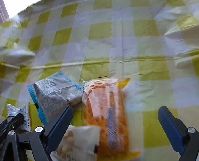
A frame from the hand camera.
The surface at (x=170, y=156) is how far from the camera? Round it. 10 centimetres
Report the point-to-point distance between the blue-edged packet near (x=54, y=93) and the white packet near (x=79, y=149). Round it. 9 centimetres
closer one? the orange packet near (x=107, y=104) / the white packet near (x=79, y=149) The white packet
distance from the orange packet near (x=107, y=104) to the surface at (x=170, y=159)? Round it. 11 centimetres
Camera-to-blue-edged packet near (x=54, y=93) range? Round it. 16 centimetres
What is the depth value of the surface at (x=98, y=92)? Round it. 14 centimetres
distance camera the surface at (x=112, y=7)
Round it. 27 centimetres
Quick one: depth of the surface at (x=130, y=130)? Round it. 14 centimetres
